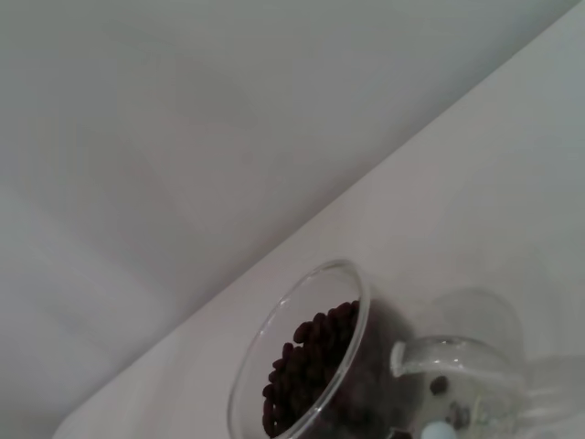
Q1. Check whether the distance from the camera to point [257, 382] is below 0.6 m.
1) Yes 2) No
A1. 1

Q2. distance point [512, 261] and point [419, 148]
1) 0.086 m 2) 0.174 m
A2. 2

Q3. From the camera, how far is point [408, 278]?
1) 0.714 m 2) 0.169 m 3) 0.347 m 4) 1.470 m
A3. 3

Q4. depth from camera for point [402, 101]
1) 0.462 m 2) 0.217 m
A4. 1

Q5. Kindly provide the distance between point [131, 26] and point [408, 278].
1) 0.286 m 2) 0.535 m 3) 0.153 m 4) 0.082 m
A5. 1

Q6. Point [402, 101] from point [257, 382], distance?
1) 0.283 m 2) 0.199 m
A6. 1

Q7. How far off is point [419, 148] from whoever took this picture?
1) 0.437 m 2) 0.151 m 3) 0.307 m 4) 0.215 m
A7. 1

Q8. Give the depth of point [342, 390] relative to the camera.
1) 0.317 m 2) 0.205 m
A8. 2

